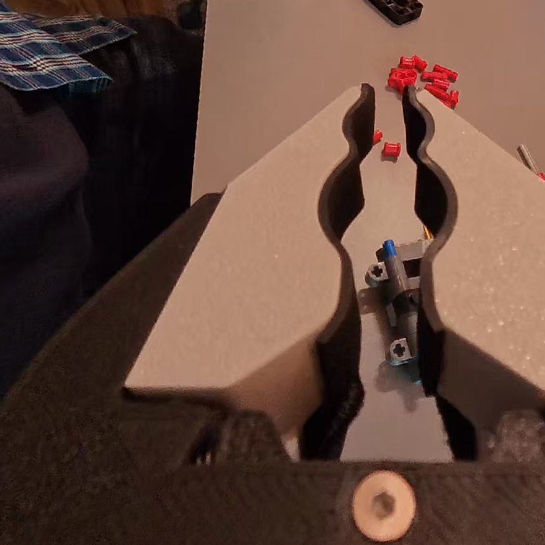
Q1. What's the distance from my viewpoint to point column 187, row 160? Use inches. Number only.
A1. 16

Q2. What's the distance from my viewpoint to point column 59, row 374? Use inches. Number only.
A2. 3

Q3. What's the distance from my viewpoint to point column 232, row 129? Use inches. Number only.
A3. 11

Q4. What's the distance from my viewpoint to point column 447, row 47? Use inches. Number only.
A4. 12

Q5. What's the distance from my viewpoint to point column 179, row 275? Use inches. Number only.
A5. 3

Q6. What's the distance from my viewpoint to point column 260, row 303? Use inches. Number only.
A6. 3

